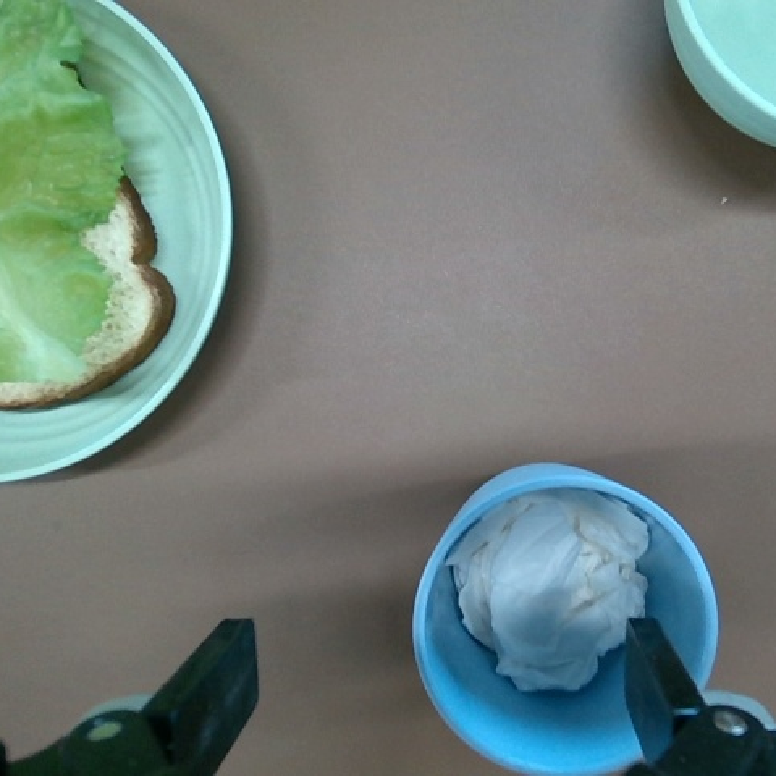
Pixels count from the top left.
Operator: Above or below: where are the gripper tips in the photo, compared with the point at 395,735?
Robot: In the photo, the gripper tips are above the point at 395,735.
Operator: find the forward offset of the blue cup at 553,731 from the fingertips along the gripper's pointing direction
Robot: 1.4 cm.
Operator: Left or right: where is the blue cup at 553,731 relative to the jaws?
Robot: Right, no doubt.
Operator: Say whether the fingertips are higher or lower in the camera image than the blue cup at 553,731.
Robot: In the camera image, the fingertips appear higher than the blue cup at 553,731.
